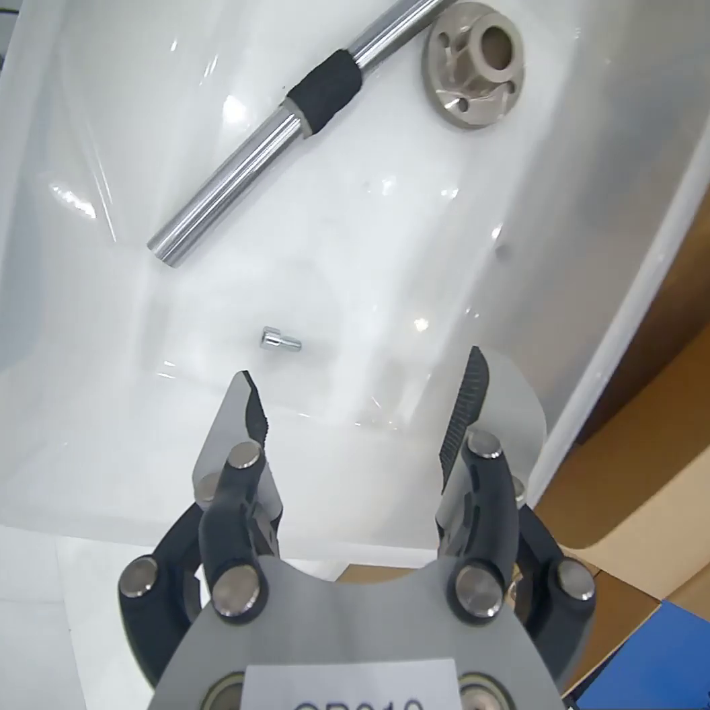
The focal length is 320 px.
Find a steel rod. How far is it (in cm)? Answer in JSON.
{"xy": [222, 195], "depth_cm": 15.5}
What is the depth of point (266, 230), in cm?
17.0
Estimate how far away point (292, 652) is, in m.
0.05
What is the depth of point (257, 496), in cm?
7.7
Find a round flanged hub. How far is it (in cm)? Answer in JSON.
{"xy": [475, 60], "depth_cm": 14.7}
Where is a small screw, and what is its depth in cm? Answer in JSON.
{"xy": [278, 339], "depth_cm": 18.5}
